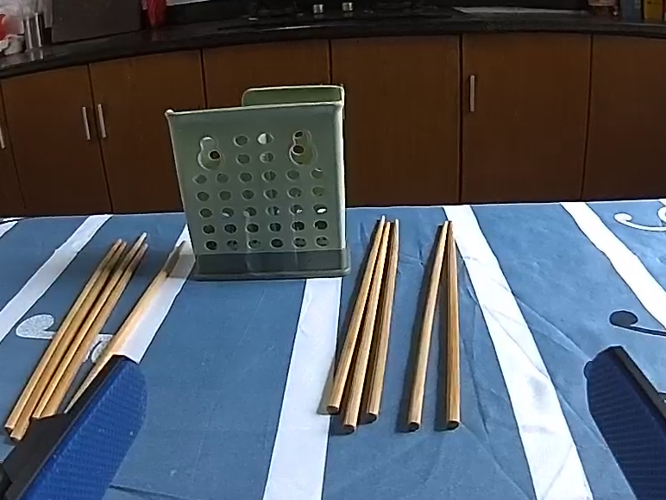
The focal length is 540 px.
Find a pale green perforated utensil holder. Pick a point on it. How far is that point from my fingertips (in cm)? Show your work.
Where the fingertips would meet: pixel (373, 351), depth ≈ 12.9 cm
Pale green perforated utensil holder: pixel (268, 187), depth ≈ 40.5 cm
Forward = object depth − fingertip depth = 40.5 − 12.9 = 27.6 cm
Right of the fingertips ≈ -7.8 cm
Down from the fingertips ≈ -4.9 cm
Straight-line distance = √(forward² + right² + down²) = √(27.6² + (-7.8)² + (-4.9)²) = 29.1 cm
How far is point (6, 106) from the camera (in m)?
1.508
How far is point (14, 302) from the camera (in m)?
0.391
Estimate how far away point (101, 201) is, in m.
1.649
